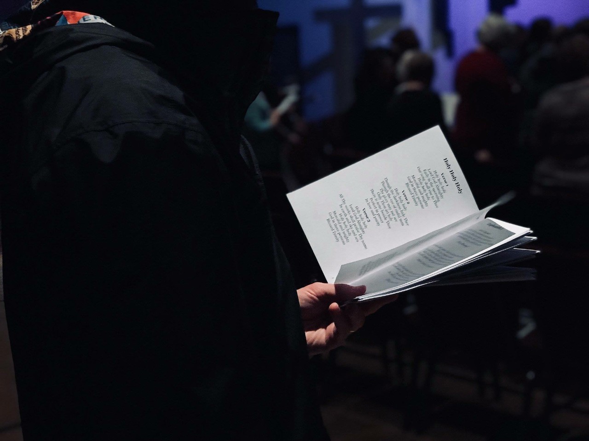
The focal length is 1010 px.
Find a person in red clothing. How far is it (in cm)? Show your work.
Position in the image: (486, 102)
Edges: (482, 186), (489, 15)
Size in pixels = √((489 - 482)² + (186 - 15)²) = 171 px
Actual size ≈ 79.0 cm
Distance from the camera = focal length · actual size / size in pixels = 1010 · 79.0 / 171 = 466.6 cm
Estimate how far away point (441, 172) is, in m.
1.532
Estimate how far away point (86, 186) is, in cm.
111.1
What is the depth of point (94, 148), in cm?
110.9
